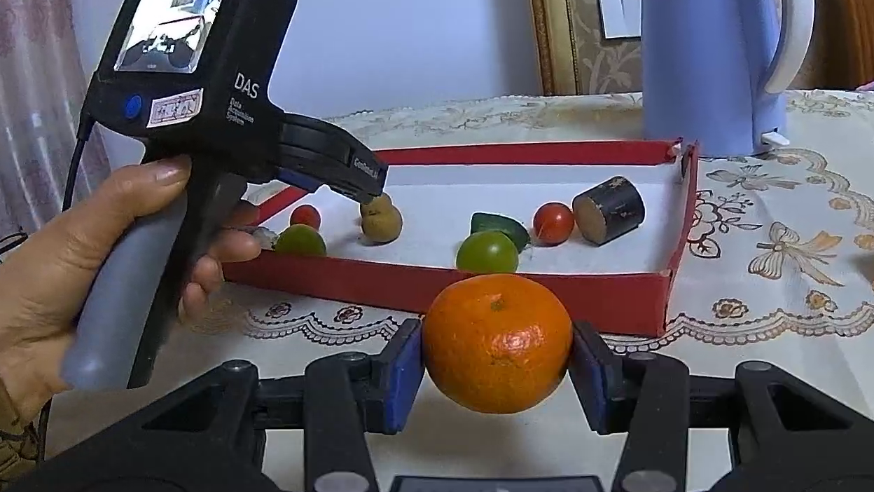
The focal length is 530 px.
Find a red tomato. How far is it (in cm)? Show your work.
Location: (553, 221)
Edges: (553, 202), (553, 246)
Apparent size = 246 - 202 = 44 px
Physical size ~ 2.7 cm
Distance from the camera = focal length * physical size / apparent size = 530 * 2.7 / 44 = 32.5 cm
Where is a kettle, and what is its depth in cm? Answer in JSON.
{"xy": [723, 26], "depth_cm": 40.2}
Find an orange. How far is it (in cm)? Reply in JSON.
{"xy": [497, 342], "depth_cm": 11.4}
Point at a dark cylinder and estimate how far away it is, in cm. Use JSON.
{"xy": [608, 211], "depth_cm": 31.0}
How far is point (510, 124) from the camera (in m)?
0.636
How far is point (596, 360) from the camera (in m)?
0.105
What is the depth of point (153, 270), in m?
0.169
